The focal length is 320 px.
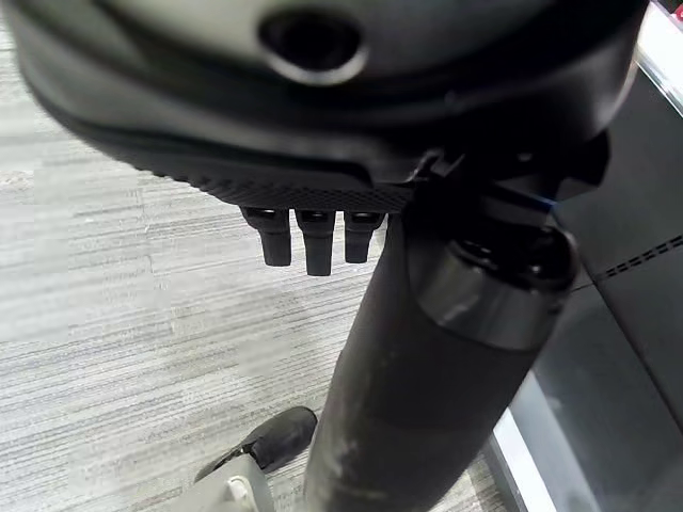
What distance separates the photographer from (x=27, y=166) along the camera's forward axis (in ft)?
1.89

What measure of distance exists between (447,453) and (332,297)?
0.52 metres

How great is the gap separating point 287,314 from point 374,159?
1.740 feet

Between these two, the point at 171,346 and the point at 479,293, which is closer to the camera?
the point at 479,293

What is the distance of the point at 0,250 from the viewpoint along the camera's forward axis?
0.52 metres

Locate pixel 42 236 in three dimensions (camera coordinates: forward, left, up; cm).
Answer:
(53.5, 52.3, 5.3)

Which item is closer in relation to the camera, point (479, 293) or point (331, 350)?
point (479, 293)

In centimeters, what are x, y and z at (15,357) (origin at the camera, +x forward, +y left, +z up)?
(46.9, 50.2, -13.2)

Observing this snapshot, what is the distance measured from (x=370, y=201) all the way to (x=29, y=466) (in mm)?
633

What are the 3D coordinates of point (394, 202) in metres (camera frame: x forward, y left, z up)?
(0.075, -0.009, 0.015)

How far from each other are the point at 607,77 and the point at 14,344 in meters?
0.71

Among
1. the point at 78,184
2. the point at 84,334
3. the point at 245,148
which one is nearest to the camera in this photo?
the point at 245,148

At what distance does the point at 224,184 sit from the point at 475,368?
68 mm

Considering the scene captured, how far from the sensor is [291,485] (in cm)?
47.4

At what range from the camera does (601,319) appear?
20.24 inches

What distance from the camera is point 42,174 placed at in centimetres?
57.5

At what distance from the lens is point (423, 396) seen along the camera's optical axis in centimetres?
7.7

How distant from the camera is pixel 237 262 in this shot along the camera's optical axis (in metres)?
0.58

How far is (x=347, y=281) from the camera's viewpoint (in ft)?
2.01

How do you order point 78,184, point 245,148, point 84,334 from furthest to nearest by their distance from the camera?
point 78,184 → point 84,334 → point 245,148

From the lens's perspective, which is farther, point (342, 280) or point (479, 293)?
point (342, 280)

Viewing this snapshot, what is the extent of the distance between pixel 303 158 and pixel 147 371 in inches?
22.06

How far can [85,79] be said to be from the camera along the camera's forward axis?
0.155 ft
